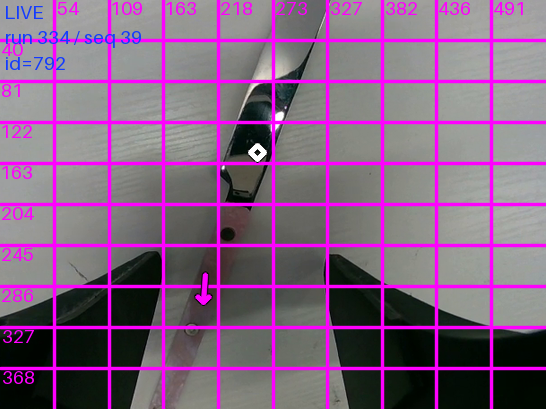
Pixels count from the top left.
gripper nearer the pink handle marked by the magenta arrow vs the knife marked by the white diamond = the pink handle
